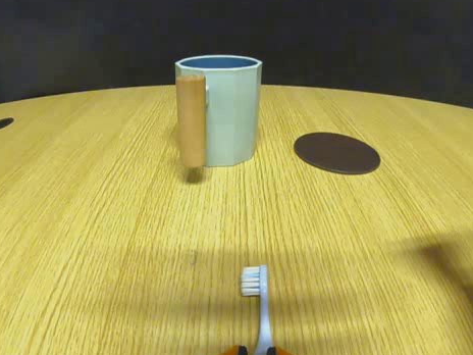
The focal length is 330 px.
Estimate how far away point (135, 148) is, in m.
0.349
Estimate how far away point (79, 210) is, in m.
0.256
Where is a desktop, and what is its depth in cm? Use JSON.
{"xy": [25, 247], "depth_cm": 21.6}
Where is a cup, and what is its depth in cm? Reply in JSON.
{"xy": [223, 109], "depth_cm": 27.6}
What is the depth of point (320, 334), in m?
0.176
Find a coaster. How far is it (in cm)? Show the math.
Position in the image: (336, 152)
Edges: (293, 145), (381, 161)
Apparent size = √((381 − 293)² + (161 − 145)²) = 89 px
Physical size ≈ 9.9 cm
Distance = focal length × physical size ÷ apparent size = 330 × 9.9 ÷ 89 = 36.7 cm
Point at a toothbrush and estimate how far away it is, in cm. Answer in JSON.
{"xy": [264, 340], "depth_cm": 15.7}
